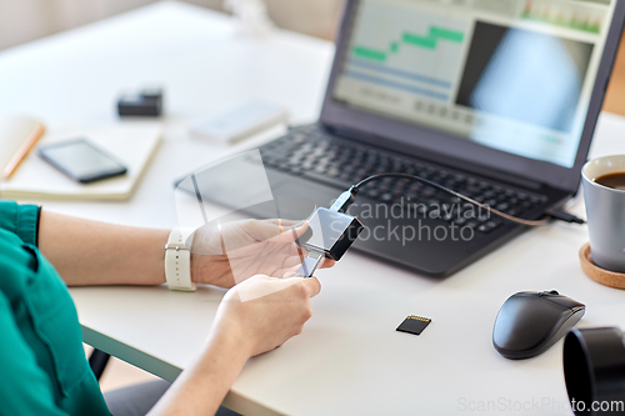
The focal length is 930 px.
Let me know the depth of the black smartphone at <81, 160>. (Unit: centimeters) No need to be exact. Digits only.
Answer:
108
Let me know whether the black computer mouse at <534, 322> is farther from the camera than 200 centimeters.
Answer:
nope
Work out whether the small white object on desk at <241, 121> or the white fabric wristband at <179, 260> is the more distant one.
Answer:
small white object on desk
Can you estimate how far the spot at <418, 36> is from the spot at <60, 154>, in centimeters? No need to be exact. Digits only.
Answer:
44
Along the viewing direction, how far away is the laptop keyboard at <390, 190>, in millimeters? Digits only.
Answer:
996
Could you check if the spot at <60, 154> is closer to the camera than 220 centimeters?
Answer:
yep
